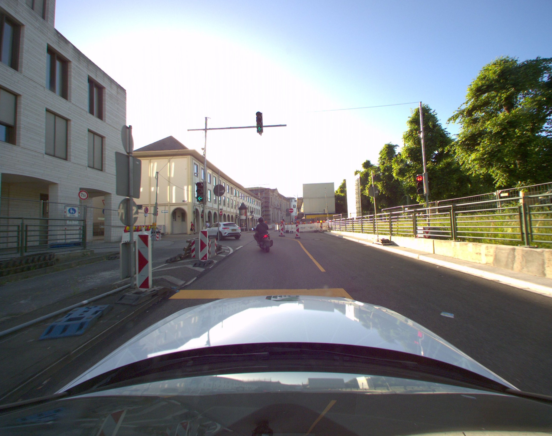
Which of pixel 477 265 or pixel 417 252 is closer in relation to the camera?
pixel 477 265

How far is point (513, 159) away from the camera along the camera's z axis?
12059mm

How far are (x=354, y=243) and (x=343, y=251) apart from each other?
3.63 metres

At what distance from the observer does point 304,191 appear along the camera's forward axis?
131 feet

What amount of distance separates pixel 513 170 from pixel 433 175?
5271 mm

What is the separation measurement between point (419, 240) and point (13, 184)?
21.8m

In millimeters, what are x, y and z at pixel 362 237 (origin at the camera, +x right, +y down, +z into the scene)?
(5836, 1444, 14600)

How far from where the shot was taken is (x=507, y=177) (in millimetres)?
11427

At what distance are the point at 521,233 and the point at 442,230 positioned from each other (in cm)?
362

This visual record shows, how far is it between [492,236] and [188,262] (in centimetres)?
1023

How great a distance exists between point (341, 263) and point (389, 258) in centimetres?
209

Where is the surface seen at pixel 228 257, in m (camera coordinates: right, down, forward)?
(-2.08, 1.64, 8.36)

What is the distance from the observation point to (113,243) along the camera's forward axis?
49.3 ft

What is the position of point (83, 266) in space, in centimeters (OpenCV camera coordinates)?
(-672, 169, 708)

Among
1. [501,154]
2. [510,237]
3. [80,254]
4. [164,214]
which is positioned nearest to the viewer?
[510,237]

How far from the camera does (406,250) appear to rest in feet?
27.9

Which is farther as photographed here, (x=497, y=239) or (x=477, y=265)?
(x=497, y=239)

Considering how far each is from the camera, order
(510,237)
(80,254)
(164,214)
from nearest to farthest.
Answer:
1. (510,237)
2. (80,254)
3. (164,214)

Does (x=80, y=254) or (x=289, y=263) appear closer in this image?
(x=289, y=263)

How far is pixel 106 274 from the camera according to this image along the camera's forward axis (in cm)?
605

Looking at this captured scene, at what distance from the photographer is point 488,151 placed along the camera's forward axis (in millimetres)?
10504

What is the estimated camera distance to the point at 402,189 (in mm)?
22672

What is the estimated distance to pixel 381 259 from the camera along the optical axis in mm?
7549
